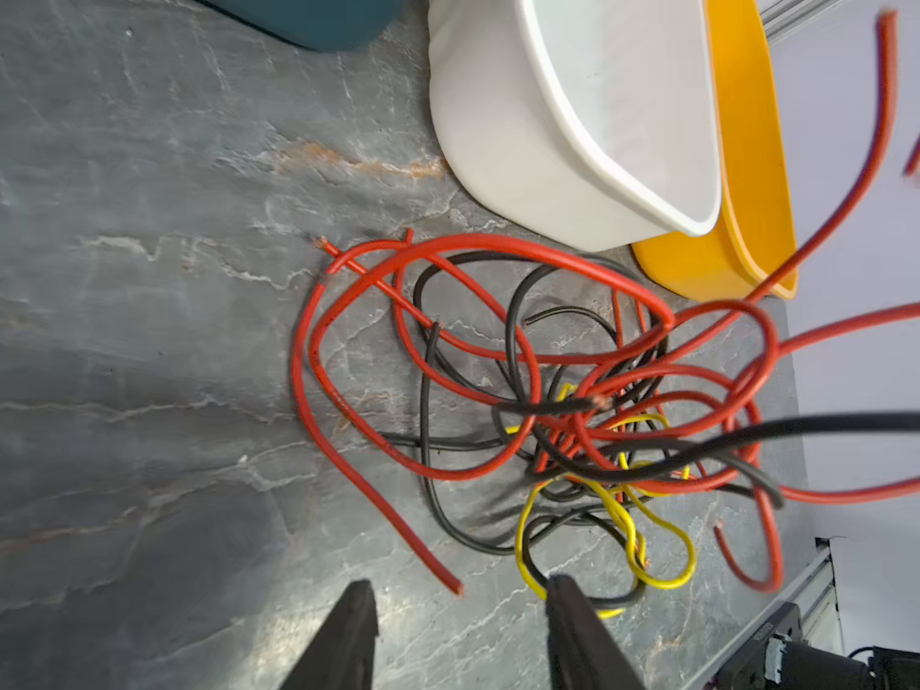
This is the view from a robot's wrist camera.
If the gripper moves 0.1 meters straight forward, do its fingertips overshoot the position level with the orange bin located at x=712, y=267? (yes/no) No.
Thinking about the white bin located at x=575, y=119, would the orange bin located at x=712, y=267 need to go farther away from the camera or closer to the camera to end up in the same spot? closer
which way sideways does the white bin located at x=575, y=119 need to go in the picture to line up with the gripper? left
